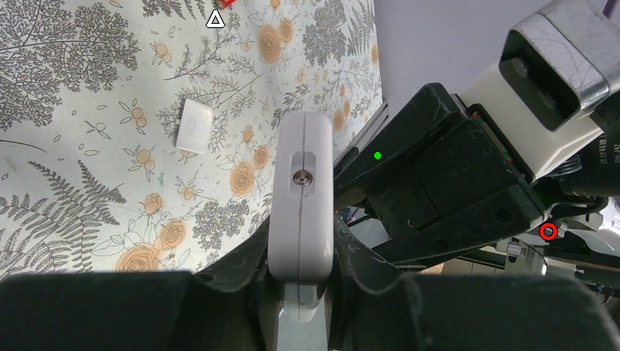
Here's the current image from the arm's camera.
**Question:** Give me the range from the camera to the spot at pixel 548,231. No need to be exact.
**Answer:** The camera is 0.26 m from the spot at pixel 548,231.

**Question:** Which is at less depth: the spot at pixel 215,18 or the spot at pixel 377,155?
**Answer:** The nearer one is the spot at pixel 377,155.

